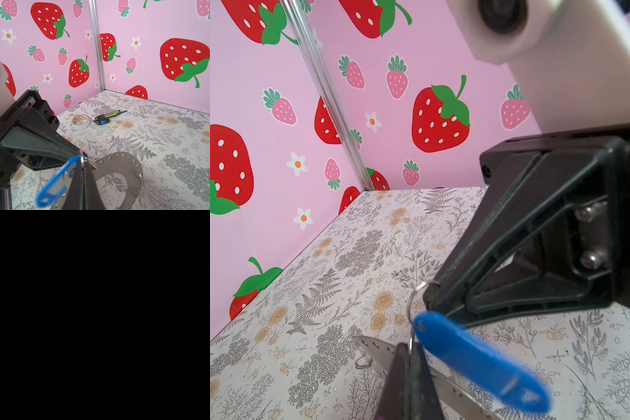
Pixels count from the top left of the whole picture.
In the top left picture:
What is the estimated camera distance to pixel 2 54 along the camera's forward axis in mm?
477

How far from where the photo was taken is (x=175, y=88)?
2.057ft

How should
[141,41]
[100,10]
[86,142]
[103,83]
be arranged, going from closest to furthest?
[86,142], [141,41], [100,10], [103,83]

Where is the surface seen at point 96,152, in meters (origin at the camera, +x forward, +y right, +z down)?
(0.425, -0.034, 0.158)

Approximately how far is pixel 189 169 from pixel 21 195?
0.470m

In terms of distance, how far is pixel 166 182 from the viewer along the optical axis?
13.16 inches

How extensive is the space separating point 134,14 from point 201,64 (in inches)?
14.48

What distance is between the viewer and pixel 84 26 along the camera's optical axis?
2.441 feet

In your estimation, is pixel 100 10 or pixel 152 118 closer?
pixel 152 118

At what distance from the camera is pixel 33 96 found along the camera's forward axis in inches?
5.72

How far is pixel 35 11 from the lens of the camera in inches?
21.09

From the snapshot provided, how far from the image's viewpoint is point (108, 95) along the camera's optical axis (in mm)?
834

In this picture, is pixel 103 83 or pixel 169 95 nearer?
pixel 169 95

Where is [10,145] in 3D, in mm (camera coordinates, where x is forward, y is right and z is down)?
(95, -87, 35)

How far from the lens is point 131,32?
66.4cm

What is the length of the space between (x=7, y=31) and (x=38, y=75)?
229 millimetres

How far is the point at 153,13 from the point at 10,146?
0.697m
